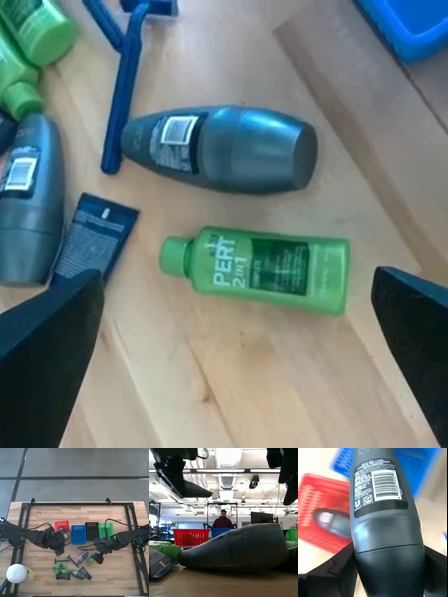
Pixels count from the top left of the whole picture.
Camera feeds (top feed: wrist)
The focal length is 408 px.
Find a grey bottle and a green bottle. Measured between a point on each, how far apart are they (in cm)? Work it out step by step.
Grey bottle: at (218, 148), depth ~ 19.8 cm
Green bottle: at (258, 269), depth ~ 20.1 cm
Difference in the image plane ~ 6.2 cm
Depth difference = 20.1 - 19.8 = 0.3 cm
Straight-line distance = sqrt(difference in the image plane**2 + depth difference**2) = sqrt(6.2**2 + 0.3**2) = 6.2 cm
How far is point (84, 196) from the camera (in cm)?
26.8
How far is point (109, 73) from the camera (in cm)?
26.9
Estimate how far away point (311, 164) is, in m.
0.203
